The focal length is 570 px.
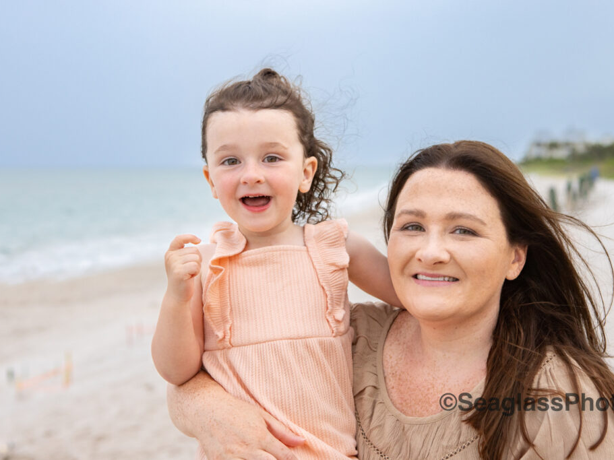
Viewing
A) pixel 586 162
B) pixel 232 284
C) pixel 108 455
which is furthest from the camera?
pixel 586 162

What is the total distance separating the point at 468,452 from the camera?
1863 millimetres

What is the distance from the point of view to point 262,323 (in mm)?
2201

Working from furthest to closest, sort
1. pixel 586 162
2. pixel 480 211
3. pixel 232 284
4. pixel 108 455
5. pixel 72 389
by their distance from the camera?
pixel 586 162, pixel 72 389, pixel 108 455, pixel 232 284, pixel 480 211

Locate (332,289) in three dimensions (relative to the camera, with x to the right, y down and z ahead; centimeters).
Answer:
(10, 24, 227)

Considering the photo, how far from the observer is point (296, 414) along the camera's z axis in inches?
83.1

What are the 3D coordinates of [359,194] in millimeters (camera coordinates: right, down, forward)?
(4493, -2998, 48734)

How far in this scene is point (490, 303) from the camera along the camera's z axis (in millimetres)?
2045

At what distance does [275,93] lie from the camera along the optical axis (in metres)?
2.36

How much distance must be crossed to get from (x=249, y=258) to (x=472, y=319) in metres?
0.90

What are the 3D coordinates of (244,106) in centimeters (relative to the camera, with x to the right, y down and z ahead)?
(-24, -49, 225)

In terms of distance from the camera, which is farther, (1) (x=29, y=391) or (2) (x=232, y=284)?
(1) (x=29, y=391)

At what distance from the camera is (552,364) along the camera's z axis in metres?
1.88

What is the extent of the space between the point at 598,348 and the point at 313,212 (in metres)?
1.39

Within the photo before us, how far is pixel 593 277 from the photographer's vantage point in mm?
2133

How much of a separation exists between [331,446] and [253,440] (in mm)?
295

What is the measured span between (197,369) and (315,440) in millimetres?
546

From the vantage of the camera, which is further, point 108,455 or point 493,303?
point 108,455

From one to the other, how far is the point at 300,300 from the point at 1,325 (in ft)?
41.5

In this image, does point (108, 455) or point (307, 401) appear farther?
point (108, 455)

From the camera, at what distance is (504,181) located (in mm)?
1952

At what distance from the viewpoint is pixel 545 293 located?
2137mm

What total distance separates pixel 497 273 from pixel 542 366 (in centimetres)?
34
